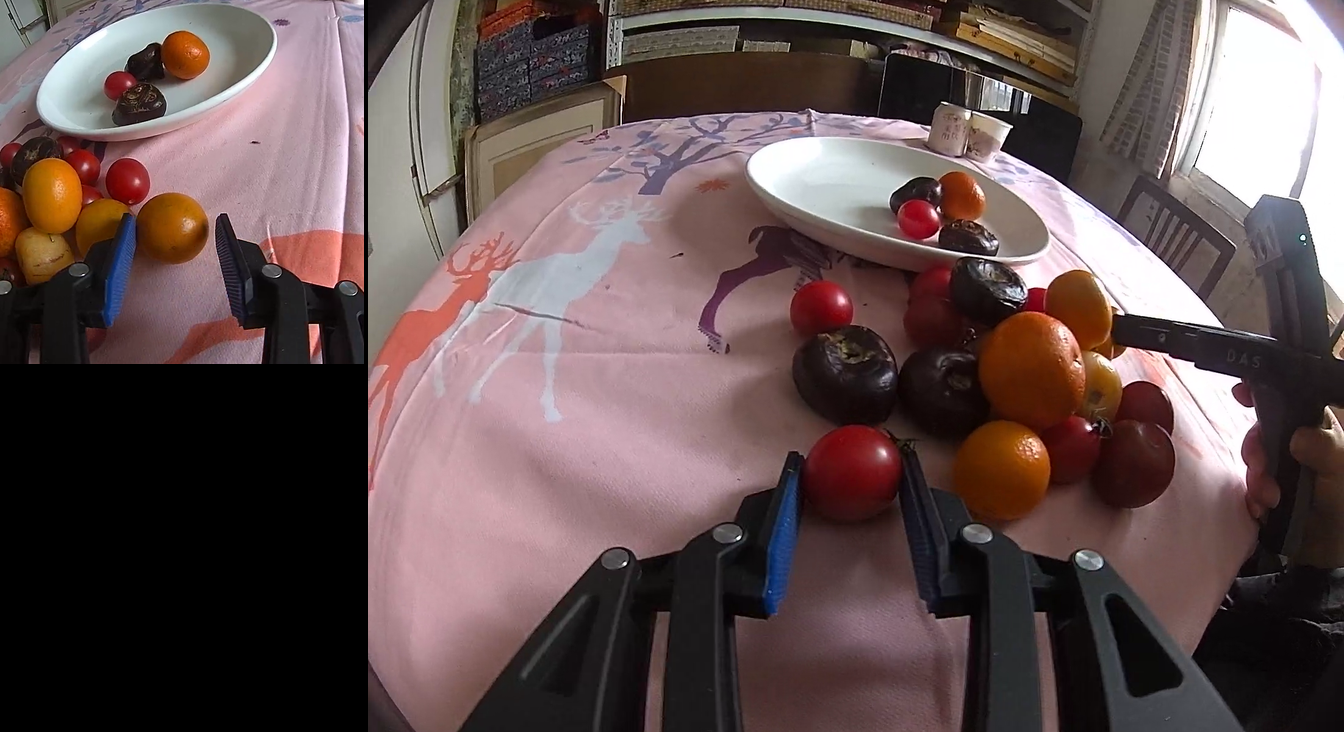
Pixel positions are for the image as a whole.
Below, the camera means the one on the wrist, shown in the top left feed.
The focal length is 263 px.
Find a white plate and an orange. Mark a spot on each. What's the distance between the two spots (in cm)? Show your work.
White plate: at (72, 77), depth ≈ 29.8 cm
Orange: at (172, 226), depth ≈ 11.7 cm
Difference in the image plane ≈ 18.1 cm
Depth difference = 29.8 − 11.7 = 18.1 cm
Distance = √(difference in the image plane² + depth difference²) = √(18.1² + 18.1²) = 25.6 cm
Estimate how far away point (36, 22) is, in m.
1.300
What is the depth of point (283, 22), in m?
0.311
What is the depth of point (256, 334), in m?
0.096
